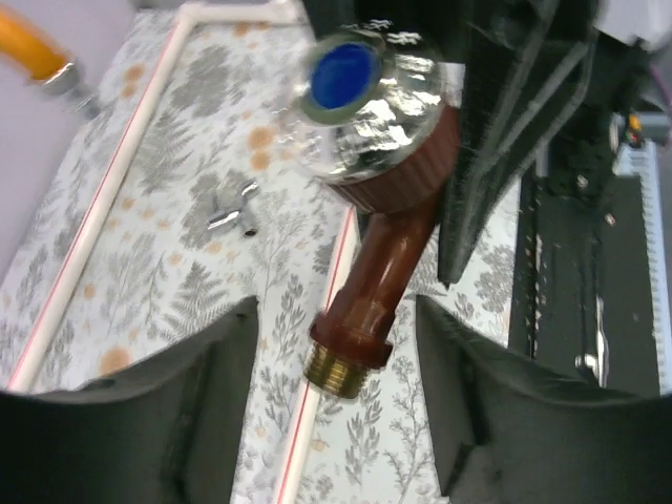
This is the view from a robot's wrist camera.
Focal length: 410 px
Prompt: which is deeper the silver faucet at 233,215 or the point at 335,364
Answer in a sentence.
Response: The silver faucet at 233,215 is farther.

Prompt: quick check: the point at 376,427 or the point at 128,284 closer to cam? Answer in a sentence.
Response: The nearer one is the point at 376,427.

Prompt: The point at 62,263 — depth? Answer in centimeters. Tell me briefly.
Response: Estimated at 59.3 cm.

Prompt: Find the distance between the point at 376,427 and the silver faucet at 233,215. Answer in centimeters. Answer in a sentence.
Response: They're about 31.3 cm apart.

